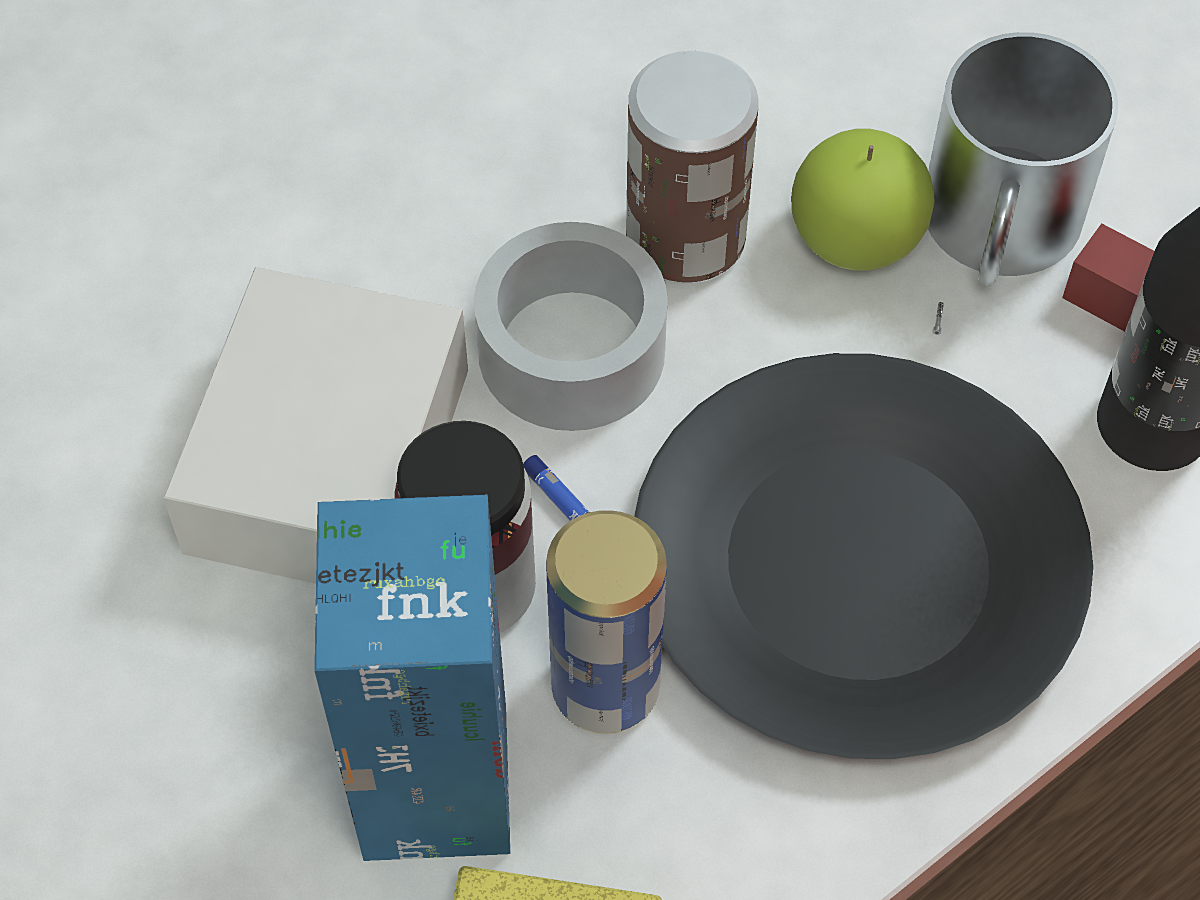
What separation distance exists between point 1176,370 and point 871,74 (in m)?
0.30

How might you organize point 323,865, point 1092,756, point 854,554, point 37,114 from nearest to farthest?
point 323,865 < point 854,554 < point 37,114 < point 1092,756

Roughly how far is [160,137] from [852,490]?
44.6 centimetres

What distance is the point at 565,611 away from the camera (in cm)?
97.4

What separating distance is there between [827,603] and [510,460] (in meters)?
0.19

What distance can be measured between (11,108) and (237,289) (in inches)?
7.43

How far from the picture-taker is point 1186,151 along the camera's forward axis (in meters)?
1.26

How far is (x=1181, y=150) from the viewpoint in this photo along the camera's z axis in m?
1.26

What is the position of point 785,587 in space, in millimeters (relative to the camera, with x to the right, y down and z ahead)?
(93, 69, 1111)

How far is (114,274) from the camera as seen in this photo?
121.4cm

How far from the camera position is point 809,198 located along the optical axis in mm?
1174

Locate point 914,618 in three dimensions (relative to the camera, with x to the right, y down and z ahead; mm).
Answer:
(156, 84, 1103)

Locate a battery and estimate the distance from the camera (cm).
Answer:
(554,488), 113.3 cm

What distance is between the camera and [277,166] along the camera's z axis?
4.109 ft

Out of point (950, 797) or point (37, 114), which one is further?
point (37, 114)

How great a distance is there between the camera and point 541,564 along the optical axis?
1.12m

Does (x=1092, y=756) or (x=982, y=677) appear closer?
(x=982, y=677)

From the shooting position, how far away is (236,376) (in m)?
1.11

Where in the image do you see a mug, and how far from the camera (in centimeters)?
(1021, 120), 123.3 centimeters
